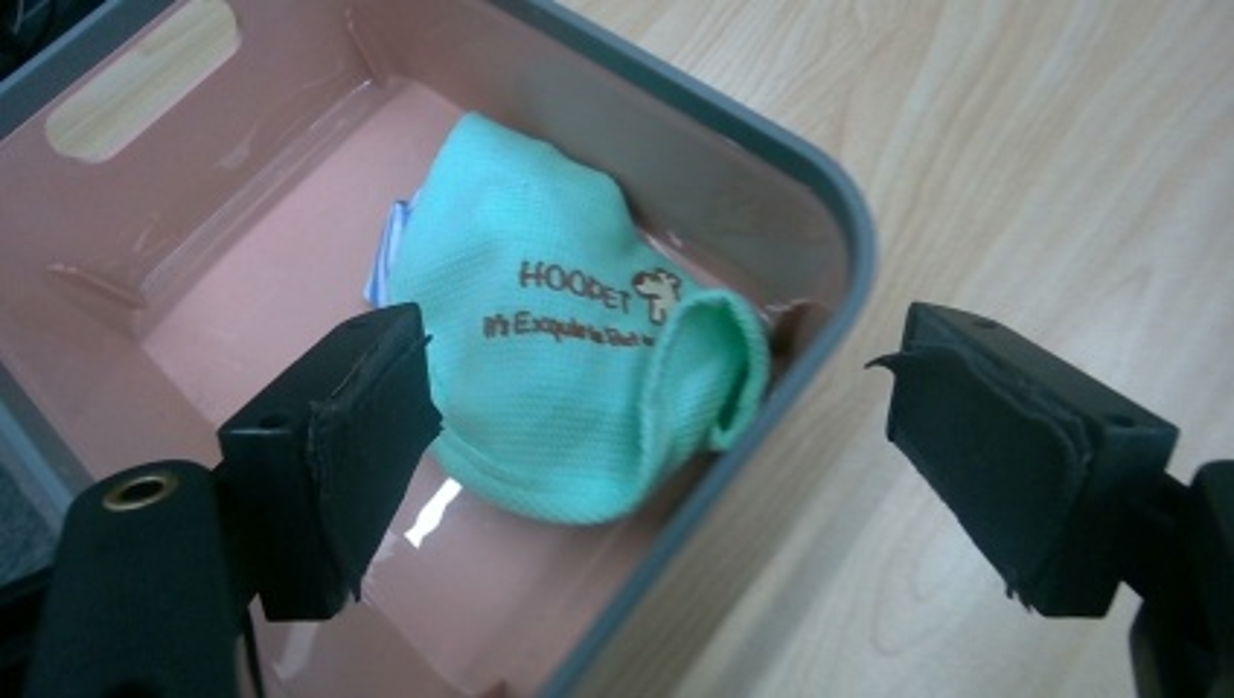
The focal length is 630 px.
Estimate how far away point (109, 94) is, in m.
0.233
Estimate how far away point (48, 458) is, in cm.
17.2
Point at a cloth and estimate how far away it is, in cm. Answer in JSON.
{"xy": [598, 362], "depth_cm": 20.1}
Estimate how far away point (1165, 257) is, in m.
0.239
